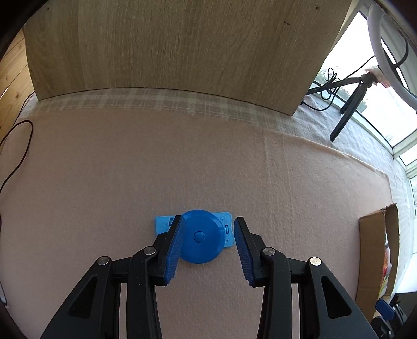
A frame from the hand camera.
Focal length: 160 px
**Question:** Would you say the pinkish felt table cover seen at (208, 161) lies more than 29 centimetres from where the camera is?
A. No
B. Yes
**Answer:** A.

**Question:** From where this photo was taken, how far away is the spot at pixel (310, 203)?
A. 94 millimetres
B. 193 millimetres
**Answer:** B.

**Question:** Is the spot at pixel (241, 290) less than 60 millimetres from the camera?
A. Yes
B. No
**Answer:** B.

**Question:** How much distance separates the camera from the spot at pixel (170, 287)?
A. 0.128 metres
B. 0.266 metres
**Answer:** A.

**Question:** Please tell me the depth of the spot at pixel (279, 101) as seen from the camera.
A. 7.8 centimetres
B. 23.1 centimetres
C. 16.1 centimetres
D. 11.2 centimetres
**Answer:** B.

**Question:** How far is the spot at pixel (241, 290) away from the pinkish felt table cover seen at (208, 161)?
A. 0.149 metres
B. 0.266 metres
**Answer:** A.

